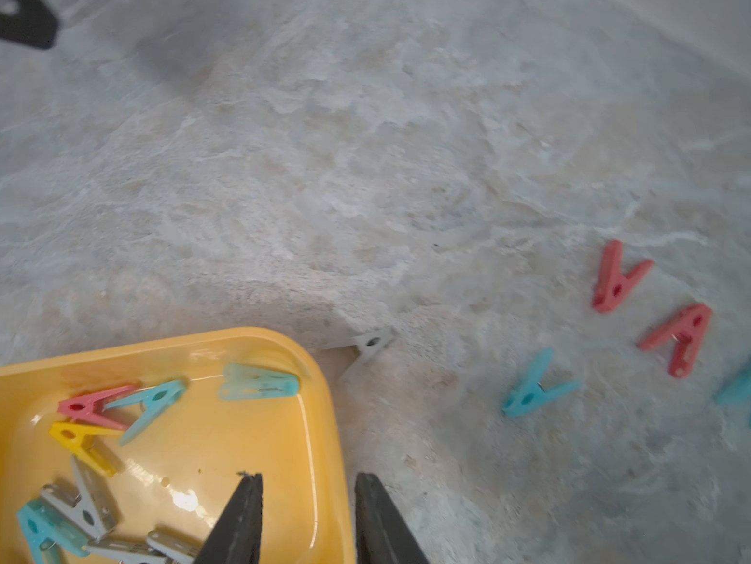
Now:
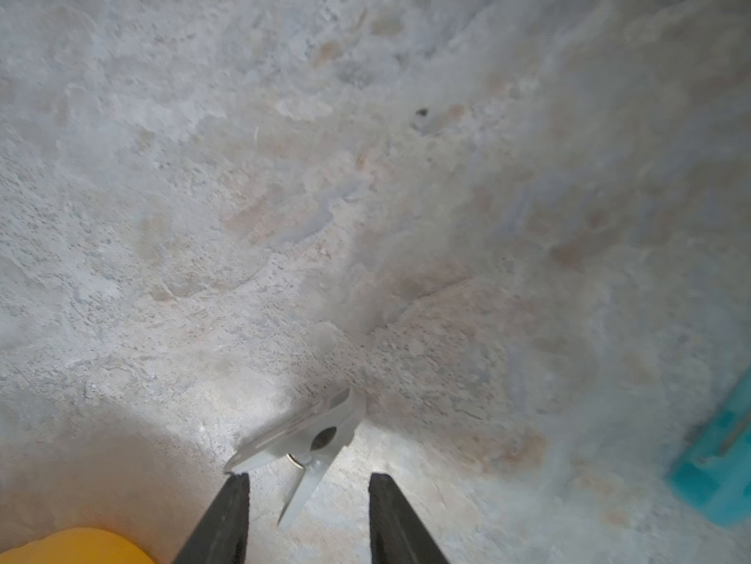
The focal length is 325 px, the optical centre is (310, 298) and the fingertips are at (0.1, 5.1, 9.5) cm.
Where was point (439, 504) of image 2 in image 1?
[410, 399]
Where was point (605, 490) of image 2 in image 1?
[478, 407]
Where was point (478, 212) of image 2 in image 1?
[448, 282]
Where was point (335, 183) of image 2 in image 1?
[401, 254]
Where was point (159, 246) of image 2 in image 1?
[321, 248]
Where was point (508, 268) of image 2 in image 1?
[455, 305]
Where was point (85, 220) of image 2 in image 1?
[291, 226]
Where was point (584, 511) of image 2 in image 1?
[469, 416]
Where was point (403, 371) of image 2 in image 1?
[408, 332]
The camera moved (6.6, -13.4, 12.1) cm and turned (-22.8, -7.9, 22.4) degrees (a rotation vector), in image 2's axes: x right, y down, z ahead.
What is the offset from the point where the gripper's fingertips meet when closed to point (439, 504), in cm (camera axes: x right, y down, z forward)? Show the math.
In image 1: (410, 399)
Lens distortion: small
Without the rotation = (410, 399) rotated by (22.8, 7.9, -22.4) degrees = (466, 215)
Disparity in y = 215 - 504 = -289 px
Pixels from centre = 215 - 298 = -83 px
Depth = (focal length × move down - pixels from centre × move ahead) / disparity = (325 × (-13.4) - (-83) × 12.1) / (-289) = (-4355 - (-1004.3)) / (-289) = -3350.7 / (-289) = 11.6 cm
Right of the camera ≈ 4.6 cm
Down from the camera ≈ 6.8 cm
Offset = (right, down, depth) - fingertips = (4.6, 6.8, 11.6) - (0.1, 5.1, 9.5) = (4.5, 1.7, 2.1) cm
If I closed now, would that point be between the fingertips? no
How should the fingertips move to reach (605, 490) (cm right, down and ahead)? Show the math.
In image 1: (478, 407)
Lens distortion: small
Without the rotation = (478, 407) rotated by (22.8, 7.9, -22.4) degrees = (542, 194)
Disparity in y = 194 - 490 = -296 px
Pixels from centre = 194 - 298 = -104 px
Depth = (focal length × move down - pixels from centre × move ahead) / disparity = (325 × (-13.4) - (-104) × 12.1) / (-296) = (-4355 - (-1258.4)) / (-296) = -3096.6 / (-296) = 10.5 cm
Right of the camera ≈ 9.6 cm
Down from the camera ≈ 5.8 cm
Offset = (right, down, depth) - fingertips = (9.6, 5.8, 10.5) - (0.1, 5.1, 9.5) = (9.5, 0.7, 1.0) cm
If I closed now, would that point be between the fingertips? no
